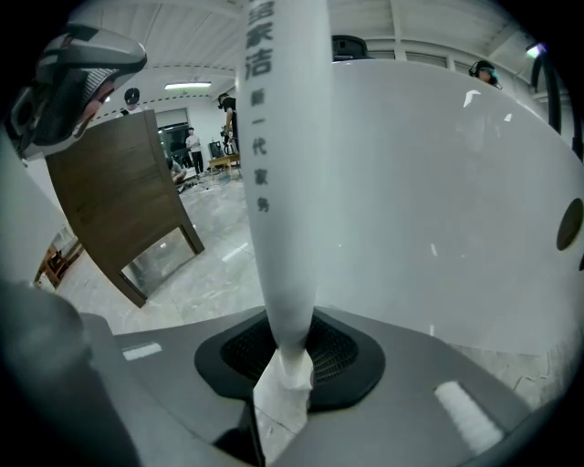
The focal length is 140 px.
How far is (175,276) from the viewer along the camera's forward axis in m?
0.539

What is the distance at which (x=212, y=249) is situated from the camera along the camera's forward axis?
695 mm

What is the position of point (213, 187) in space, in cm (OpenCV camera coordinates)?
(-129.3, -80.0, 201.8)

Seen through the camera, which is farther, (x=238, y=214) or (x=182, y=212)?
(x=238, y=214)

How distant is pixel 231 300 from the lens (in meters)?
0.448

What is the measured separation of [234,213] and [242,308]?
81.5cm

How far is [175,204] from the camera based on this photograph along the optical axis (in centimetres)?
50.4

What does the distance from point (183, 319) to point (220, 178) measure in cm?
309.0

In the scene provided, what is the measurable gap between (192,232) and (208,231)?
25.7 cm

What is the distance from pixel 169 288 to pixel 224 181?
89.90 inches

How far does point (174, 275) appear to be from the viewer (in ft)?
1.792

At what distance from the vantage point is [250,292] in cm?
47.7

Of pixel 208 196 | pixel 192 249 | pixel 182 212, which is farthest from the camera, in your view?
pixel 208 196

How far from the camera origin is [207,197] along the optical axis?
157.3cm

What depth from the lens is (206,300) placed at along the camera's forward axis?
0.445 m

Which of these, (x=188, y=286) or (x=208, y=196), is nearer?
(x=188, y=286)

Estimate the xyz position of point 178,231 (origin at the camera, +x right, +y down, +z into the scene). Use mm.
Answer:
(-902, -36, 904)

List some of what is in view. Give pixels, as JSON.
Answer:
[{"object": "glossy white curved bathtub", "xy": [438, 183]}, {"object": "brown wooden board", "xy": [119, 202]}]
